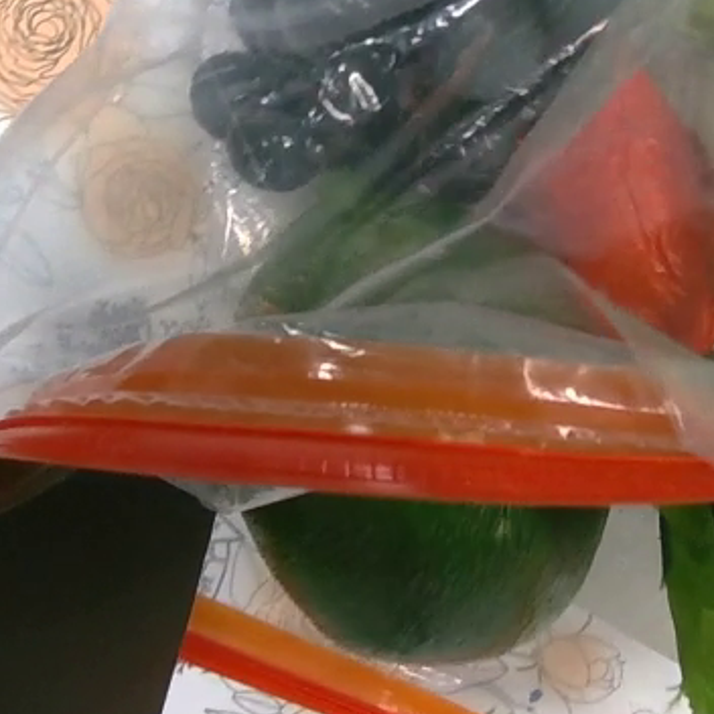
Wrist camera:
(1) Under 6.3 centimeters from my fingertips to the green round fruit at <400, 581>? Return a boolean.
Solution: True
